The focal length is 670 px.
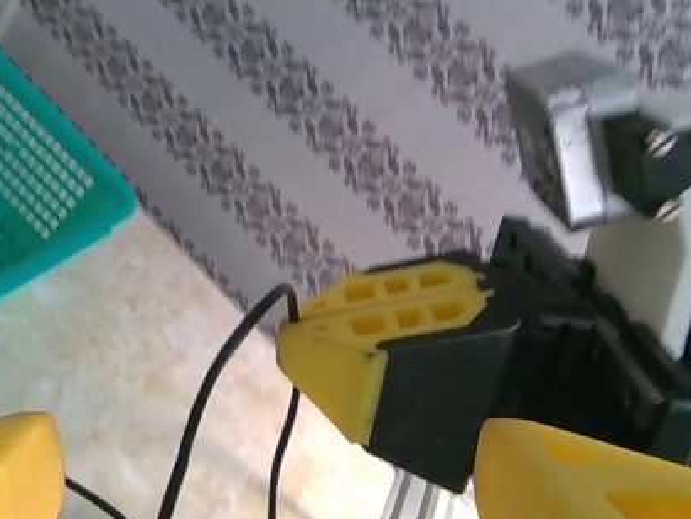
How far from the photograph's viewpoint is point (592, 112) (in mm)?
173

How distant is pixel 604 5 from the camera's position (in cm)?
59.1

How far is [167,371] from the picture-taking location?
0.61 m

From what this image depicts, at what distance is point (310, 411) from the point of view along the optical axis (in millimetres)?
718

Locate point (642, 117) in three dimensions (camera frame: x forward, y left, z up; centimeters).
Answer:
(16.8, -7.2, 3.5)

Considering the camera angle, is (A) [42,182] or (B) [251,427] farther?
(B) [251,427]

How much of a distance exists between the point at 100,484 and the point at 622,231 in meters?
0.43

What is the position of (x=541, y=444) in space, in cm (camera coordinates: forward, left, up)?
(8.7, -2.4, -2.3)

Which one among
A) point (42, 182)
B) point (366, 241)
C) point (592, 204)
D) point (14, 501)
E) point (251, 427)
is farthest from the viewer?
point (366, 241)

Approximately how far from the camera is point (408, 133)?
682 millimetres

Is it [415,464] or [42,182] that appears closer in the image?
[415,464]

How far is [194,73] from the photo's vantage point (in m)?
0.72

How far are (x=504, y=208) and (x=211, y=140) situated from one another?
1.084 ft

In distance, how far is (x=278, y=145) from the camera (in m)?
0.73

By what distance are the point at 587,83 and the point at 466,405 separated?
0.09 m

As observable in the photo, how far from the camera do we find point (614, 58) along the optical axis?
60.5 centimetres

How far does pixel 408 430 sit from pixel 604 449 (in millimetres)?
114

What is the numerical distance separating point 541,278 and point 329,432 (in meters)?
0.54

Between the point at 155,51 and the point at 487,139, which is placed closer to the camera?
the point at 487,139

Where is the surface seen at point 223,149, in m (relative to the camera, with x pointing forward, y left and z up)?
(0.750, 0.141, 0.128)

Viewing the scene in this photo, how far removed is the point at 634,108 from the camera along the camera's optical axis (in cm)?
17.1

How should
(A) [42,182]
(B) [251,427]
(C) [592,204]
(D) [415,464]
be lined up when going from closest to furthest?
1. (C) [592,204]
2. (D) [415,464]
3. (A) [42,182]
4. (B) [251,427]

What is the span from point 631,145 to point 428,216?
0.54 metres
